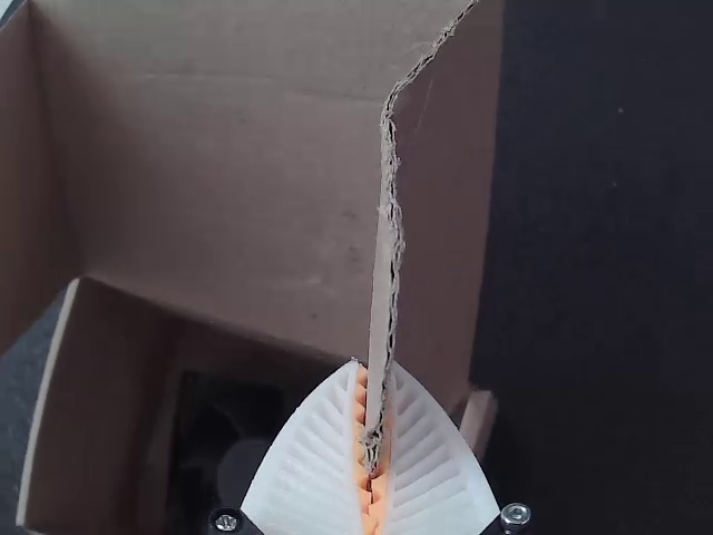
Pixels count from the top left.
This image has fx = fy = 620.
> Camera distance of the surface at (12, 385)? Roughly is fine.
around 13 in
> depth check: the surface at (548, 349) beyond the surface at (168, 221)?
yes
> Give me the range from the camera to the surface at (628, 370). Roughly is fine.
around 10 in
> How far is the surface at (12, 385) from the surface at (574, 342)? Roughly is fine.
around 13 in
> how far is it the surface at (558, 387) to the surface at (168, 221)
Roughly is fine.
around 7 in
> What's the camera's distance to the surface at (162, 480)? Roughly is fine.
around 12 in
